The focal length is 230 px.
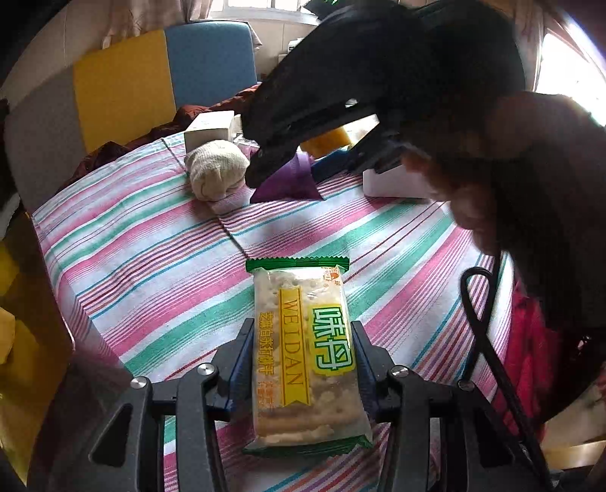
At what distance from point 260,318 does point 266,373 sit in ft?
0.095

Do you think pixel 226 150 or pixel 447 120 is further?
pixel 226 150

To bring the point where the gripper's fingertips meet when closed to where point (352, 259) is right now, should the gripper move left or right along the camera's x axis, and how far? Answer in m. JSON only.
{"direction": "right", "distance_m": 0.038}

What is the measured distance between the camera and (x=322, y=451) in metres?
0.071

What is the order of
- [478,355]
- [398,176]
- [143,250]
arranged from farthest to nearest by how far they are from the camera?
[398,176] > [143,250] > [478,355]

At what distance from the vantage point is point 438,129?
2.55 inches

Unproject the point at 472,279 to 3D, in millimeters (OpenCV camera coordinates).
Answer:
(151, 14, 164)

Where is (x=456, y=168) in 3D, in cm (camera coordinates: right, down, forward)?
(5.6, -3.5, 6.5)

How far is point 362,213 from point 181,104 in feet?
2.865

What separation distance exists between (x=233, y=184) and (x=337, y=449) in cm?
20.8

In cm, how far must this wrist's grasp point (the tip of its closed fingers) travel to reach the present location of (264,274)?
3.6

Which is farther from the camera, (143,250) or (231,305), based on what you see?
(143,250)

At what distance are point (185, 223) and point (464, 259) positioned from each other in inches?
10.08

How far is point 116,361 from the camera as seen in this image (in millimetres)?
102

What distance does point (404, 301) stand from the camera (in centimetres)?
14.9

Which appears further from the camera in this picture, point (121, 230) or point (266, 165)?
point (121, 230)

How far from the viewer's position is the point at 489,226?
0.204ft

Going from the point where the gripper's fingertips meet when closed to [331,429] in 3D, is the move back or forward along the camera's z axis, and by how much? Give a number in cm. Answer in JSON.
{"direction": "back", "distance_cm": 5.7}

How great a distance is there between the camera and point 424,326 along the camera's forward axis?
0.449 feet

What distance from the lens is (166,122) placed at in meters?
0.645

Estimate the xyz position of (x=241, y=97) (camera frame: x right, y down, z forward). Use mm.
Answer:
(-146, -401, 439)

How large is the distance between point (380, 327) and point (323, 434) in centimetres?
8.0

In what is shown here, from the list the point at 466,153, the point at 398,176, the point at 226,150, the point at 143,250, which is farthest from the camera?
the point at 398,176

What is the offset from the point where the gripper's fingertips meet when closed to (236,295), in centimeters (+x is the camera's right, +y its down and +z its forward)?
(-4.1, -1.6, 1.1)

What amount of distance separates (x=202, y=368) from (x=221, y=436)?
5.1 cm

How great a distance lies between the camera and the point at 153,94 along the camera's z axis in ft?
1.776

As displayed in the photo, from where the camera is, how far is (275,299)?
118 millimetres
